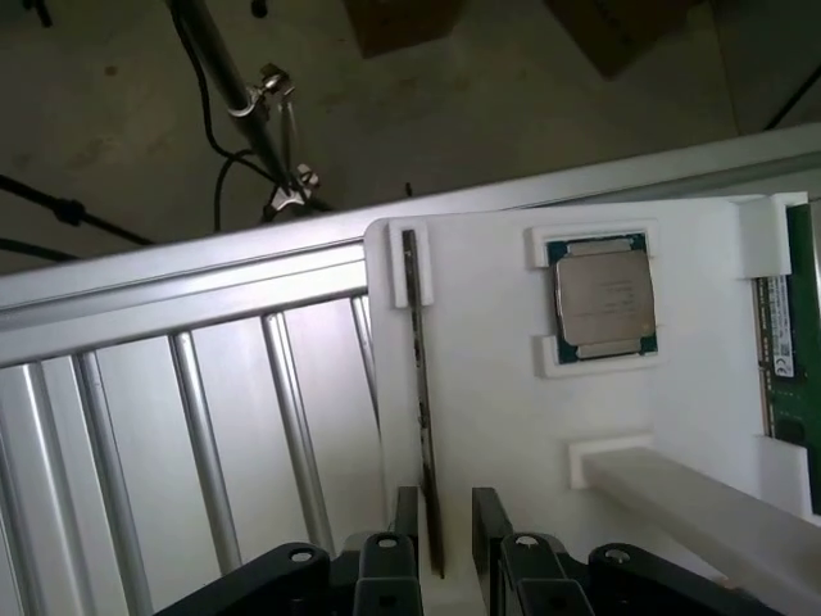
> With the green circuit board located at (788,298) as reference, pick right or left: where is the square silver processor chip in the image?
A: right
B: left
B
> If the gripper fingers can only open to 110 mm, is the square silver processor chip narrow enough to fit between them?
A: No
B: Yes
B
